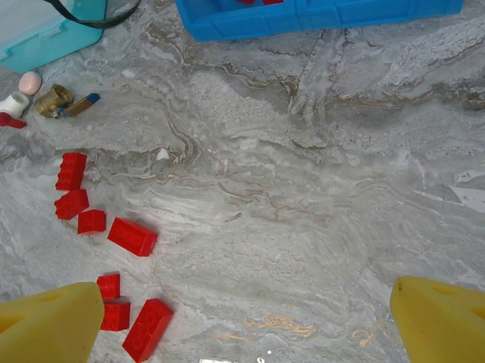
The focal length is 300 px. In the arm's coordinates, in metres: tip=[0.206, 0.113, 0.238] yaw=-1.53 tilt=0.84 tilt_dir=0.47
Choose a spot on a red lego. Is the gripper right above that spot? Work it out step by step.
Red lego: at (155, 315)
Going straight down, the gripper lands at: (344, 278)
Error right in the image ≈ -0.210 m
Error up in the image ≈ -0.039 m
Image right, in the arm's axes = (cos(yaw), sin(yaw)) = (cos(-1.53), sin(-1.53)) = (0.041, -0.999)
Image up, in the arm's axes = (-sin(yaw), cos(yaw)) = (0.999, 0.041)
Move = error right * image right + error up * image up = -0.210 * (0.041, -0.999) + (-0.039) * (0.999, 0.041) = (-0.048, 0.208) m
Goal = tip + move = (0.206, 0.113) + (-0.048, 0.208) = (0.158, 0.321) m
Length of the move = sqrt((-0.048)^2 + 0.208^2) = 0.213 m
Lined up (within 0.02 m)? 0.213 >= 0.02, so no
